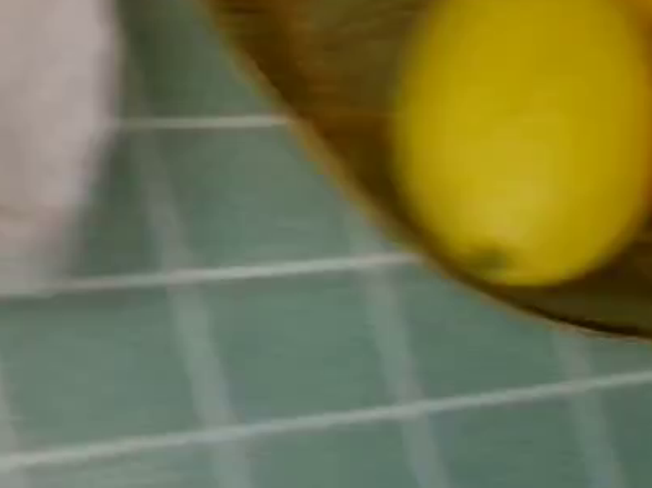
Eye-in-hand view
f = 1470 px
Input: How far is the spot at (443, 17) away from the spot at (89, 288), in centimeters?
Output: Around 10.3 cm, point to point.
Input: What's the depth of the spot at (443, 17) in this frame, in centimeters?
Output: I'd estimate 35.2 cm.
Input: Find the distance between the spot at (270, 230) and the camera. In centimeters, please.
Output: About 37.1 cm.
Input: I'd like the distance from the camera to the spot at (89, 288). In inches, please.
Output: The spot at (89, 288) sits about 14.0 in away.
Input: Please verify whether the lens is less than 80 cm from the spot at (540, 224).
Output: Yep.
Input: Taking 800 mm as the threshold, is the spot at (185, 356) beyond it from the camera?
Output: Nope.
